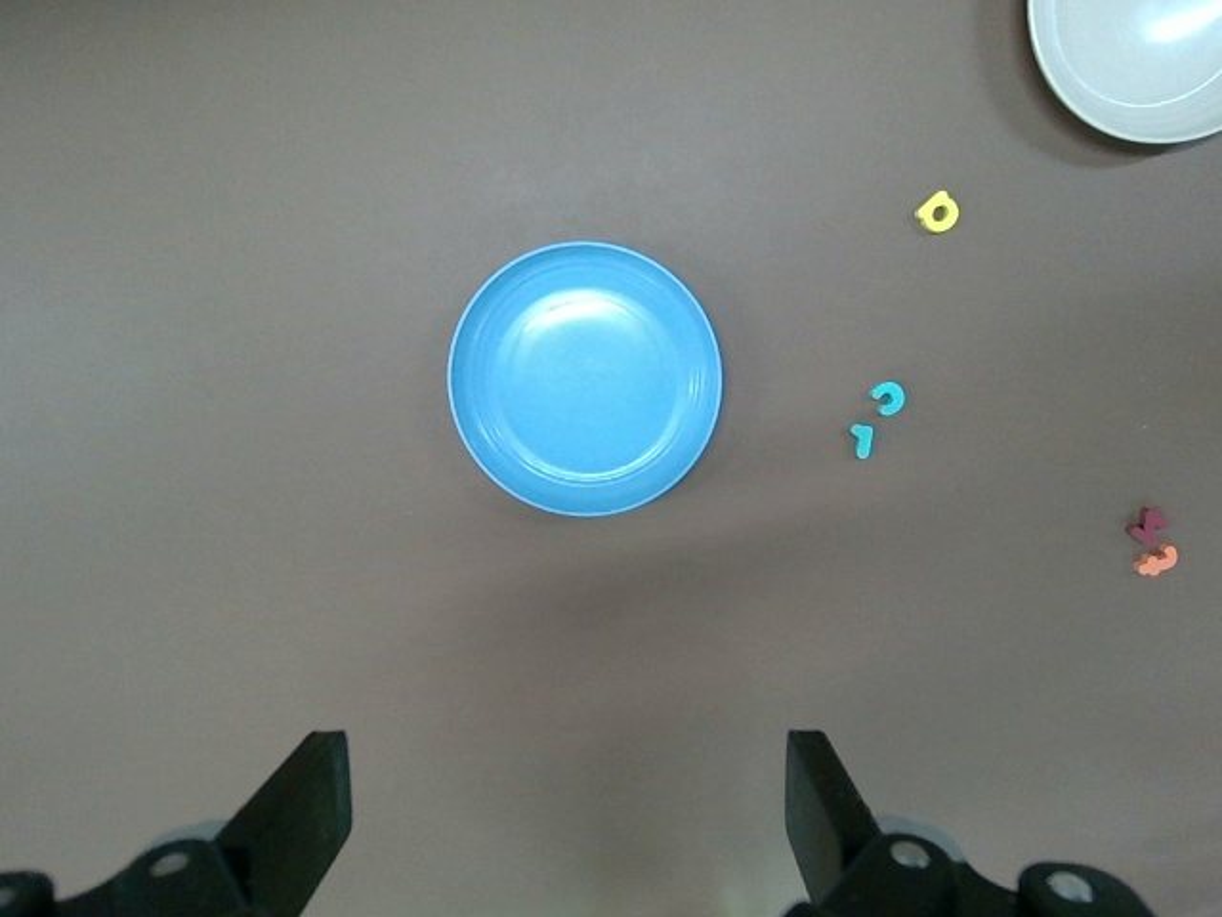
Operator: need width of the blue plate
Robot: Just about 19.7 cm.
Operator: Quick one: depth of the blue plate?
Robot: 54.8 cm, roughly.
